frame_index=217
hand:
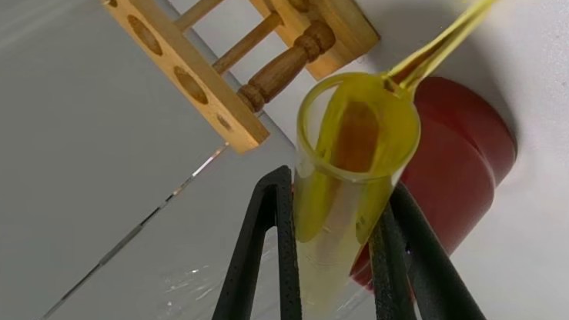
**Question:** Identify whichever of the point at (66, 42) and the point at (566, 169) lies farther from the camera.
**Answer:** the point at (66, 42)

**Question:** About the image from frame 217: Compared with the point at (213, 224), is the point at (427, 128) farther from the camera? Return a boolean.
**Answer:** false

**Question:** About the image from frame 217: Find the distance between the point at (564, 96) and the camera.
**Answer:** 19.6 cm

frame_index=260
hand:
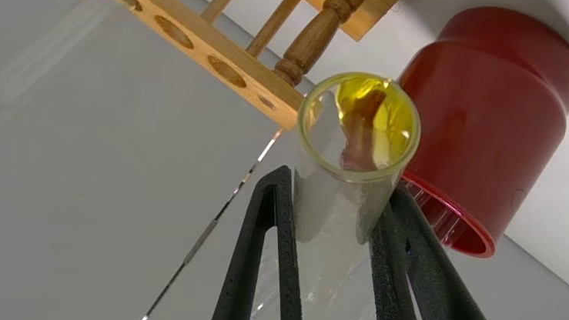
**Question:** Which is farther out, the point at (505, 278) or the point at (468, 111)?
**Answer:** the point at (505, 278)

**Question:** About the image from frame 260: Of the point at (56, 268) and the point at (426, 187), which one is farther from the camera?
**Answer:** the point at (56, 268)

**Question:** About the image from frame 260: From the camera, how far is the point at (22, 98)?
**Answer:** 41.2 cm

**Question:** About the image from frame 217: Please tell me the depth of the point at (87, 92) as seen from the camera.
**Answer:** 41.3 cm

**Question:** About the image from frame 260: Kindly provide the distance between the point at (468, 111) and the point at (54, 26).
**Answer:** 35.4 cm

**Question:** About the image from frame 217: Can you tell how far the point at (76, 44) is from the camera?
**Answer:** 41.2 cm

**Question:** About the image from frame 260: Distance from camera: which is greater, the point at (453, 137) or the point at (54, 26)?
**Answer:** the point at (54, 26)

